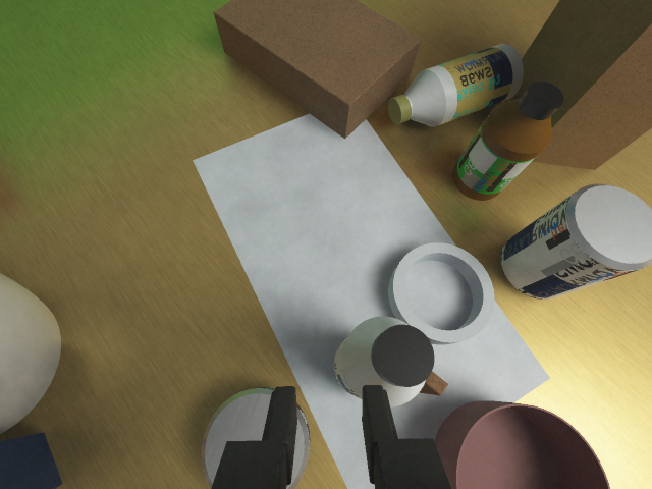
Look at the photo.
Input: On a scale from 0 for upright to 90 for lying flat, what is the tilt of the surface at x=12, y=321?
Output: 2 deg
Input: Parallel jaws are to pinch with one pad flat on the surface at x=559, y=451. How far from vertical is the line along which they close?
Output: 88 deg
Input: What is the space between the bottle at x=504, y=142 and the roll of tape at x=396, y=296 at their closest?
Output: 77 mm
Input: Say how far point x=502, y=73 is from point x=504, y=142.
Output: 130 mm
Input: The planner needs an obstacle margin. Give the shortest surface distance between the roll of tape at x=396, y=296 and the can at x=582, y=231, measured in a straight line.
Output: 28 mm
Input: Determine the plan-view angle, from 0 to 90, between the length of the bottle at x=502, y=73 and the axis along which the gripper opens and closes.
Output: 24 deg
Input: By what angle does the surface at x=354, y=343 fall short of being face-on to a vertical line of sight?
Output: 66 deg
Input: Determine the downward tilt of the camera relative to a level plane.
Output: 69 deg
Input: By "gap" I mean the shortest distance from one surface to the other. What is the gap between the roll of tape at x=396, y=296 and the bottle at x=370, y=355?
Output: 27 mm
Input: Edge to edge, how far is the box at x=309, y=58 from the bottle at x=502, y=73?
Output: 18 mm
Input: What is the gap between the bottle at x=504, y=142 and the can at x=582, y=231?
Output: 49 mm
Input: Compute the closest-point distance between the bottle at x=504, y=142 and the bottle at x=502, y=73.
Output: 40 mm
